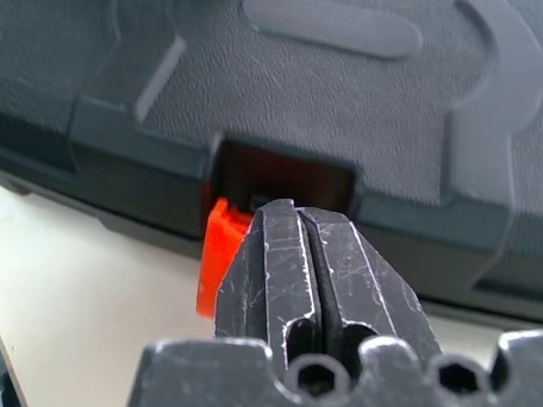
[request] Pixel 242,255 and pixel 492,168: how much farther off is the second one? No need to be exact.
[reply] The depth of pixel 492,168 minus the depth of pixel 242,255 comes out to 5 cm.
[request] Pixel 254,223 and pixel 498,47: how much farther off is the second one? No need to be exact.
[reply] The depth of pixel 498,47 minus the depth of pixel 254,223 comes out to 7 cm.
[request] Pixel 341,191 and pixel 485,19: how much farther off is the second one? No need to be exact.
[reply] The depth of pixel 485,19 minus the depth of pixel 341,191 comes out to 3 cm.
[request] what is distance of pixel 465,237 to the camera
No need to be exact.
[reply] Looking through the camera, pixel 465,237 is about 12 cm away.
